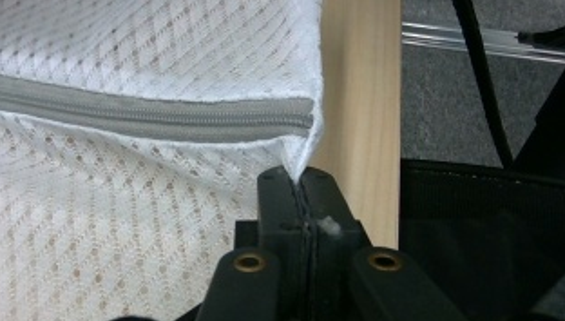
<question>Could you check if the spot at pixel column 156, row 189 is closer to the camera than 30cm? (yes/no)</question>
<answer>yes</answer>
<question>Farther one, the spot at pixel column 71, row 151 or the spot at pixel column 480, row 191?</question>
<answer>the spot at pixel column 480, row 191</answer>
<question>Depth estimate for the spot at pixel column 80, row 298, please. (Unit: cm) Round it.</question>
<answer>11cm</answer>
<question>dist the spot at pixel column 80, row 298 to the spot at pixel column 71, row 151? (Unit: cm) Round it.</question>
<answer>6cm</answer>
